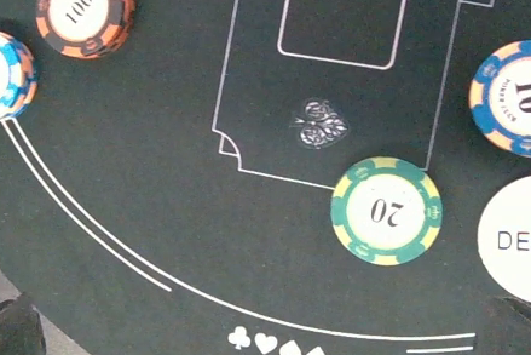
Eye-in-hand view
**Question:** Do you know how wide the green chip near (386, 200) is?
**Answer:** About 3.9 cm

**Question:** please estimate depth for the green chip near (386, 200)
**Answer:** About 17.5 cm

